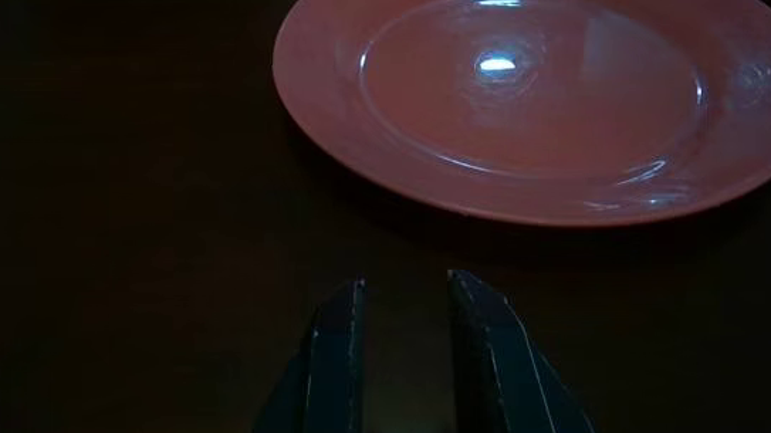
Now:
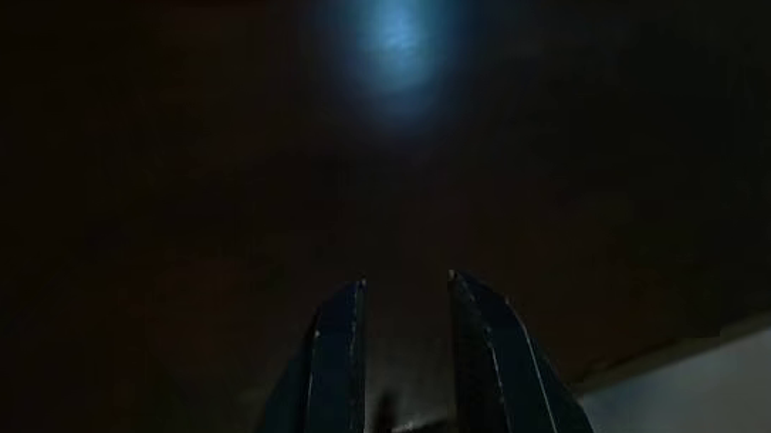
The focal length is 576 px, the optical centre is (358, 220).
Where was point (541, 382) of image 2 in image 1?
on the gripper
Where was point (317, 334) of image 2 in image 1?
on the gripper
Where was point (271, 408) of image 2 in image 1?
on the gripper
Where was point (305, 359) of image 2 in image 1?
on the gripper
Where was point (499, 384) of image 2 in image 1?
on the gripper
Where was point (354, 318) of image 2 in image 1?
on the gripper
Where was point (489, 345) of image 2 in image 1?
on the gripper
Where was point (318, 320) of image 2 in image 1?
on the gripper
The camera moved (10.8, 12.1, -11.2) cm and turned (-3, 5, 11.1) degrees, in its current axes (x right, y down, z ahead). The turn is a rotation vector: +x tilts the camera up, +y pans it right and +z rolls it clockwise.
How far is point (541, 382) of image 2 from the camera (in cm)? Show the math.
Match in image 1: it moves with the camera, so can't triangulate
Depth by eye ≈ 7.5 cm
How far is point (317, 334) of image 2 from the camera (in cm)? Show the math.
Match in image 1: it moves with the camera, so can't triangulate
Depth by eye ≈ 8.5 cm
